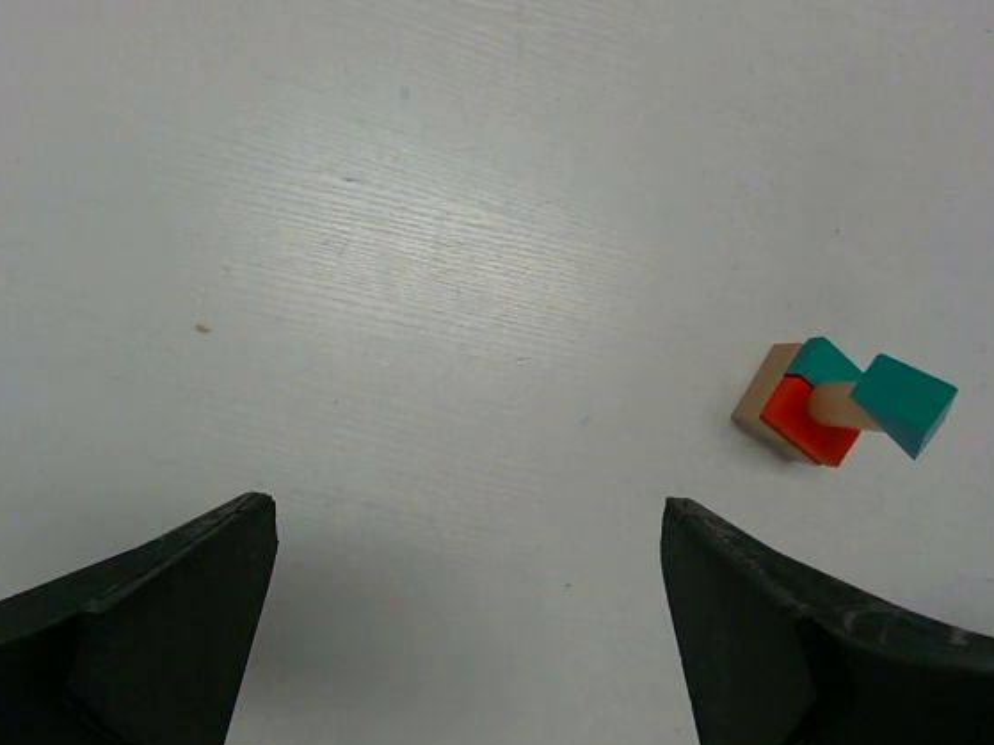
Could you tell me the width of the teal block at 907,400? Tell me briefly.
0.038 m wide.

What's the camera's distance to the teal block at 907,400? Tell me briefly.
Depth: 0.305 m.

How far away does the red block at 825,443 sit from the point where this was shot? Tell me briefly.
Somewhere near 0.372 m.

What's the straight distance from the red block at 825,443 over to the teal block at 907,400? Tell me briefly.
0.070 m or so.

